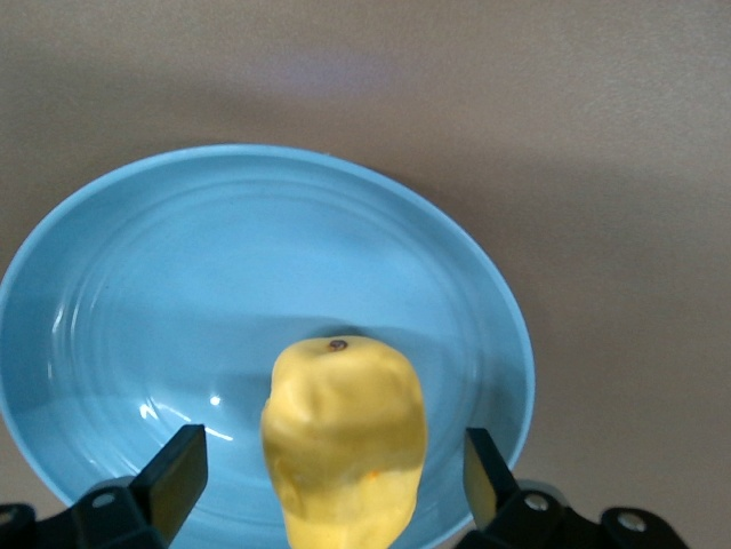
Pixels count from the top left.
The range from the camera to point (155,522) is 11 centimeters.
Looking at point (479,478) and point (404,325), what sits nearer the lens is point (479,478).
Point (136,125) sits 15 centimeters from the camera.
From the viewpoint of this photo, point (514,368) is 17 centimeters away.
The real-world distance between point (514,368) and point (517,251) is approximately 4 centimeters.
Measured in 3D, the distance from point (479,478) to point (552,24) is 14 centimeters.
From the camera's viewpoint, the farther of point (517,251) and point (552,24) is point (517,251).
